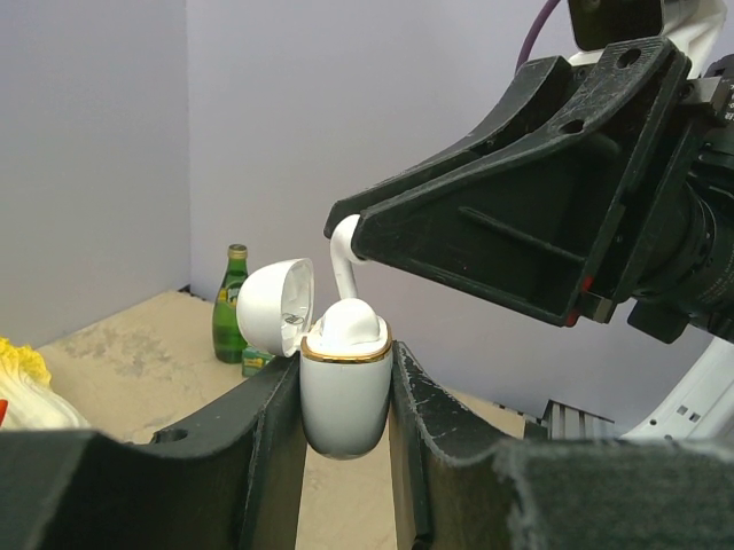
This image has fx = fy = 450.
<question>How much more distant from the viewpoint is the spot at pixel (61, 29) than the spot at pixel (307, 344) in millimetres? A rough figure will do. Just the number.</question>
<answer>464</answer>
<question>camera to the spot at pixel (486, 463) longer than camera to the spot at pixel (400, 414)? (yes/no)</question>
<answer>no</answer>
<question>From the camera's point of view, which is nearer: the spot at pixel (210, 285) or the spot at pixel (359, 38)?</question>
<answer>spot at pixel (359, 38)</answer>
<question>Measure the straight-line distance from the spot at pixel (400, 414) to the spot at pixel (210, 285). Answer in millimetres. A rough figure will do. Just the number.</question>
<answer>908</answer>
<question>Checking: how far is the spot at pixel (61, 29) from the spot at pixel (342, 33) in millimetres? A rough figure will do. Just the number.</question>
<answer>370</answer>
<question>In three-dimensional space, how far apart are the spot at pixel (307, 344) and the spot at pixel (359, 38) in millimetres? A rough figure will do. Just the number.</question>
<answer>655</answer>
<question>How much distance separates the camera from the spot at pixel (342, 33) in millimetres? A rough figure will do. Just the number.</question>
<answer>658</answer>
